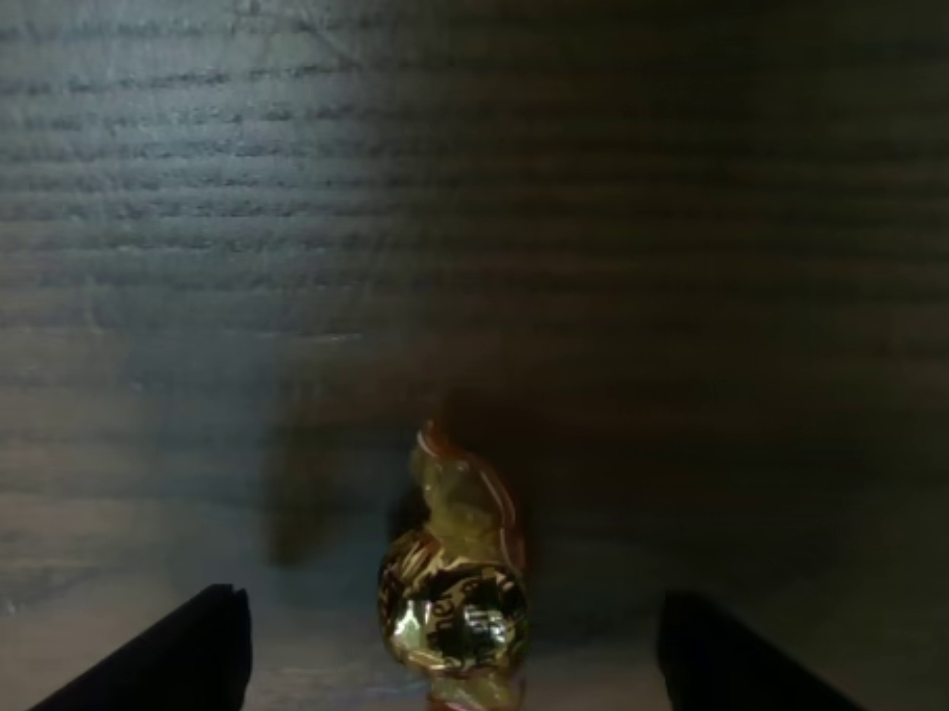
* **fingertips to the gold-wrapped candy at (455, 591):** 0.4 inches
